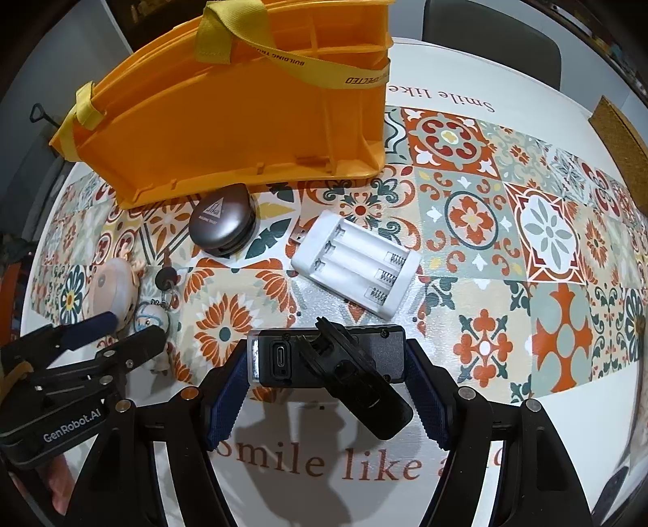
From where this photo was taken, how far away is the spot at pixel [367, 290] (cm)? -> 15.8cm
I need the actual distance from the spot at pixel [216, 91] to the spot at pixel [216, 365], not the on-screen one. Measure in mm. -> 182mm
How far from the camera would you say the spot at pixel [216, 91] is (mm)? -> 105mm
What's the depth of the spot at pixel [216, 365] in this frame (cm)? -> 16.0cm
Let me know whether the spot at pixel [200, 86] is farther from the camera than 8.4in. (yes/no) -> No
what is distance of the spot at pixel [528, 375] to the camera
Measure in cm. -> 13.2cm
